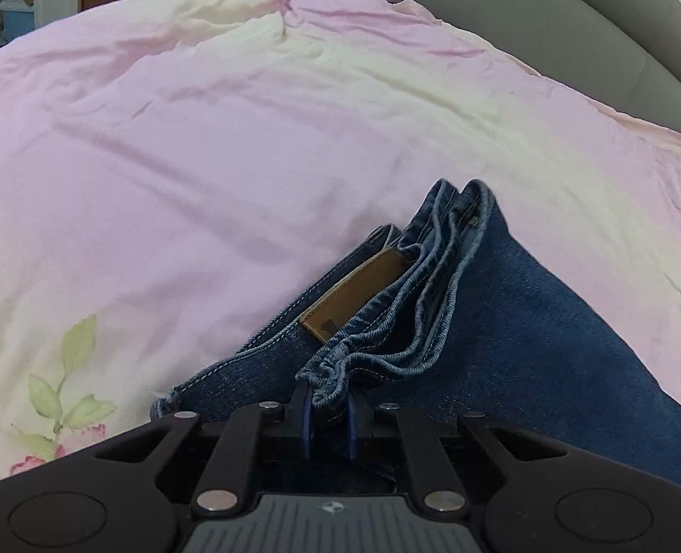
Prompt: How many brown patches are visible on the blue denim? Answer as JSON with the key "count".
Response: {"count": 1}

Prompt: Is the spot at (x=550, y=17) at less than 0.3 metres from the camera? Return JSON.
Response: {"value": false}

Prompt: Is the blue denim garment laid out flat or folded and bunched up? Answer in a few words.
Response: Folded and bunched up

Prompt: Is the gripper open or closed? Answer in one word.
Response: Closed

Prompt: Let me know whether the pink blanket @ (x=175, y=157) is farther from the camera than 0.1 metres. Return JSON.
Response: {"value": true}

